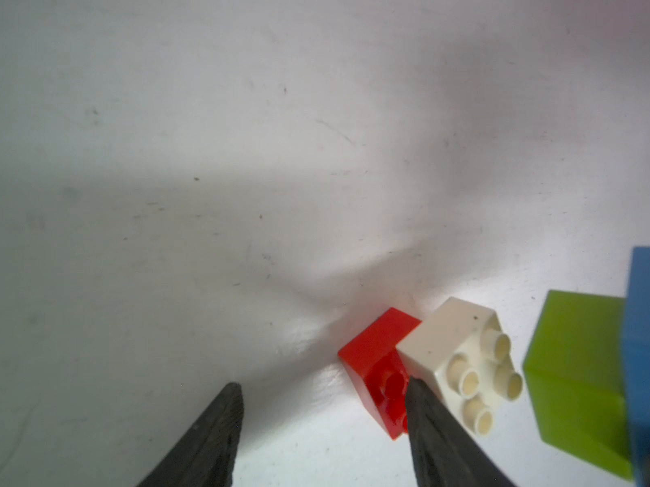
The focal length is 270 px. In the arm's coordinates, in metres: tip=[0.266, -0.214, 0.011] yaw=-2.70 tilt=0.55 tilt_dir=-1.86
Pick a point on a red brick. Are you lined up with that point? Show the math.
Red brick: pixel (379, 358)
Spot straight below the gripper: (323, 387)
Error right in the picture: about 0.015 m
Error up in the picture: about 0.013 m
Picture right, in the arm's axes = (cos(yaw), sin(yaw)) = (cos(-2.70), sin(-2.70)) = (-0.904, -0.427)
Picture up, in the arm's axes = (-sin(yaw), cos(yaw)) = (0.427, -0.904)
Move = error right * picture right + error up * picture up = 0.015 * (-0.904, -0.427) + 0.013 * (0.427, -0.904) = (-0.008, -0.018) m
Goal = tip + move = (0.266, -0.214) + (-0.008, -0.018) = (0.258, -0.232) m
Distance to move = sqrt((-0.008)^2 + (-0.018)^2) = 0.01970 m
Lined up (within 0.02 m)? 0.01970 < 0.02, so yes
